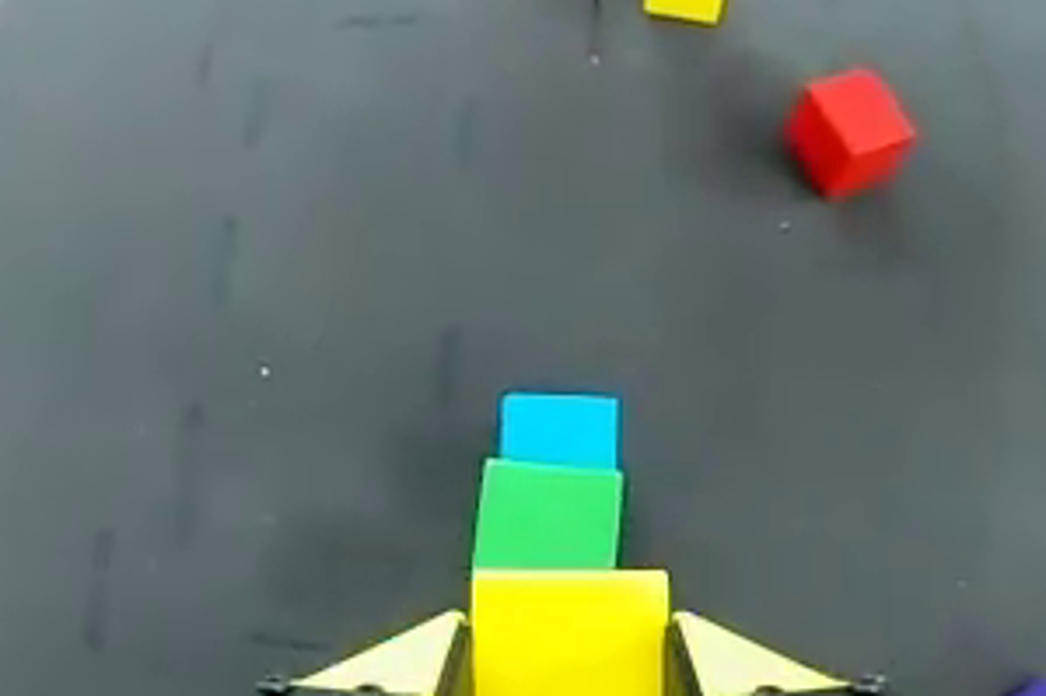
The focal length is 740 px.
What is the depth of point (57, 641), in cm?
19.5
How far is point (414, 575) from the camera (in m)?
0.208
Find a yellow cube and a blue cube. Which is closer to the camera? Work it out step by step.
Yellow cube: at (568, 645), depth ≈ 10.6 cm
Blue cube: at (568, 431), depth ≈ 19.2 cm
Compare the depths: 10.6 < 19.2
Answer: yellow cube
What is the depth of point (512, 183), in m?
0.250
